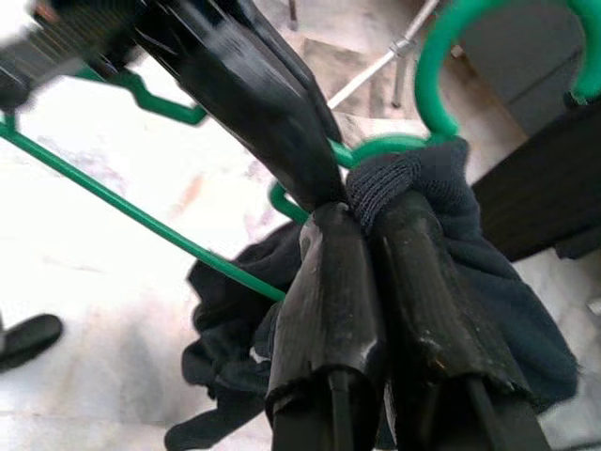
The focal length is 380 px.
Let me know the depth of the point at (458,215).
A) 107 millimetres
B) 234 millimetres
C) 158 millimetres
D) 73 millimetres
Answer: A
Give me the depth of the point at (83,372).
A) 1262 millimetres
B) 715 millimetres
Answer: B
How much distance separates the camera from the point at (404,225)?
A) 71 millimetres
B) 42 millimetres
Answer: A
